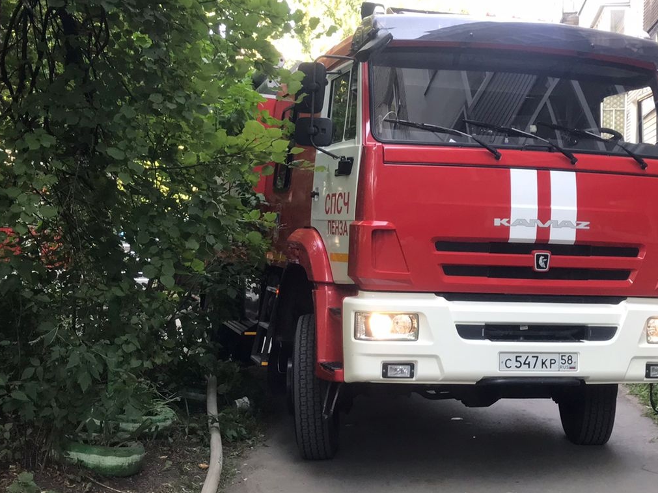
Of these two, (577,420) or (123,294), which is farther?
(577,420)

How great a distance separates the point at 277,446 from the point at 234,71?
2863 mm

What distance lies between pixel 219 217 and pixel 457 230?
1.50 meters

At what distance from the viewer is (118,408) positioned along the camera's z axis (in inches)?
221

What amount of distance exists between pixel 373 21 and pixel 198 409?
3.56 meters

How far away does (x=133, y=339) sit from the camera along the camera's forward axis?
5437mm

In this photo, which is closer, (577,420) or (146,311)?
(146,311)

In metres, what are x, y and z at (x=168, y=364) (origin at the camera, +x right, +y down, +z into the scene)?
(-1.29, 0.95, 7.56)

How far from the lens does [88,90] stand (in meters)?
5.41

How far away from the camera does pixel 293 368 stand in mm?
6426

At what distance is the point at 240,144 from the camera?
5976mm

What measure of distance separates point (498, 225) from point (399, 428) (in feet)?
8.69

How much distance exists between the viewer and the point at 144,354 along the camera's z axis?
5905 millimetres

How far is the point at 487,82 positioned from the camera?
232 inches

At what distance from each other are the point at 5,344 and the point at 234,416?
2.42 metres

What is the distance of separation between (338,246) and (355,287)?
351 mm

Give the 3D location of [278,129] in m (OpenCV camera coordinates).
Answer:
(-0.33, -0.77, 6.20)

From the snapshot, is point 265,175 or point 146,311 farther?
point 265,175

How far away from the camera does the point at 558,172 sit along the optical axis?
565 cm

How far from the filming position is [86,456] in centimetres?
554

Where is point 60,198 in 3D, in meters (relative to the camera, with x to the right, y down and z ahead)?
(-1.55, -0.28, 5.46)
